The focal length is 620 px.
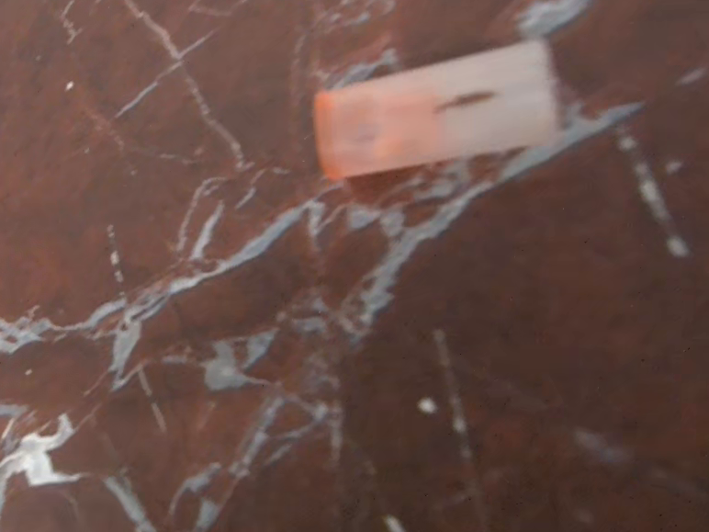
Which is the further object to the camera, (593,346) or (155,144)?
(155,144)

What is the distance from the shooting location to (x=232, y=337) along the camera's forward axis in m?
0.121

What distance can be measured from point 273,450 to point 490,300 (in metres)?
0.044

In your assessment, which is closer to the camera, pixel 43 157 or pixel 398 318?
pixel 398 318

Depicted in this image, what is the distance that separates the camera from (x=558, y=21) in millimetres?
124

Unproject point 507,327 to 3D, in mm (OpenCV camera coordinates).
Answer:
(22, 9, 114)

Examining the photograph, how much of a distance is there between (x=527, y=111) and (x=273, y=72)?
48 millimetres

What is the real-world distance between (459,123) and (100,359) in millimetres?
83

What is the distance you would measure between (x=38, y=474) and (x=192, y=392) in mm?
40

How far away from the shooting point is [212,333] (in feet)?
0.401

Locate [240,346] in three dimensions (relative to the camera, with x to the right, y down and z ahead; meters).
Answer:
(-0.022, 0.015, 0.121)

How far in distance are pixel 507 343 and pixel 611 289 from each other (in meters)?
0.016

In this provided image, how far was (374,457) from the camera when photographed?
4.42 inches

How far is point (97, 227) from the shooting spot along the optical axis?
13.3cm

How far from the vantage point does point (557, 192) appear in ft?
0.385

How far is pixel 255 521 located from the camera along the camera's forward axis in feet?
0.370

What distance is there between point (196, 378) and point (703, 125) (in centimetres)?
9.1

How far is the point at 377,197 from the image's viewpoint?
4.83 inches

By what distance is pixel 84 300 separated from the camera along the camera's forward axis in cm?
12.9

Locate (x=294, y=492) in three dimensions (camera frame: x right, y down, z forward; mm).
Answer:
(-11, 37, 113)

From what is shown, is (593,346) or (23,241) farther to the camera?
(23,241)
